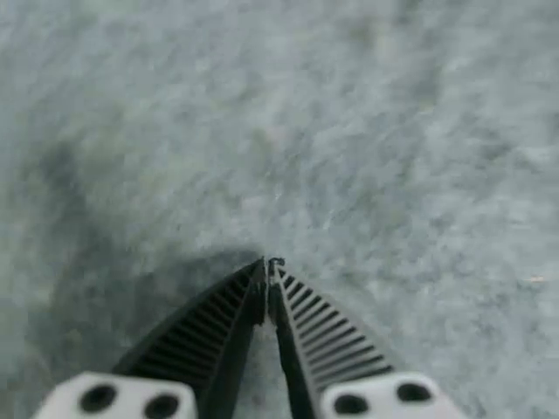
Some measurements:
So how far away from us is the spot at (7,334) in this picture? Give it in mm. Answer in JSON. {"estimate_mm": 153}
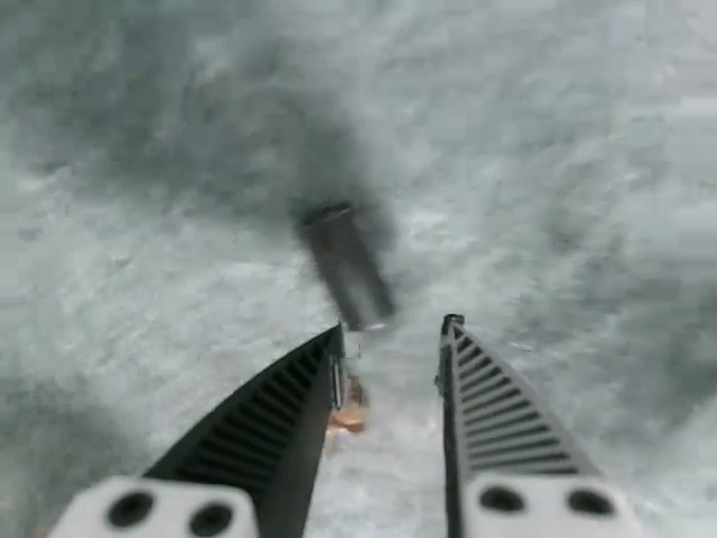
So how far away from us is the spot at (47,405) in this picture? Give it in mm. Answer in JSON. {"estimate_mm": 156}
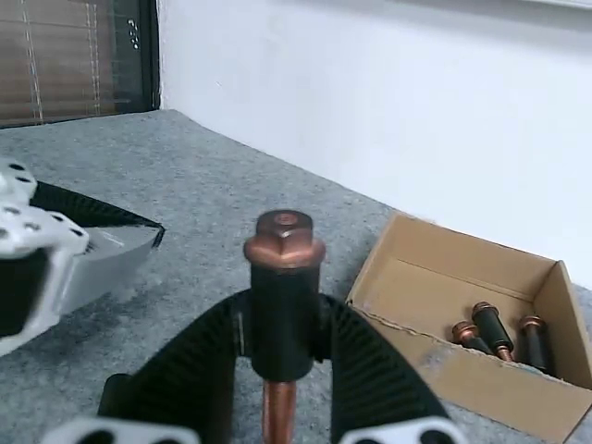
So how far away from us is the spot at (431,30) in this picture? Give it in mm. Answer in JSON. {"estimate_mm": 436}
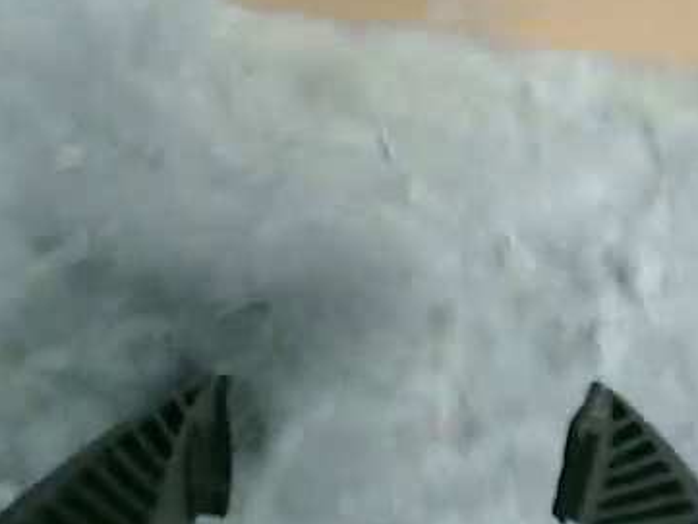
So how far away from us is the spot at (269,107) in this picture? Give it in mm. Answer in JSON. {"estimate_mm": 234}
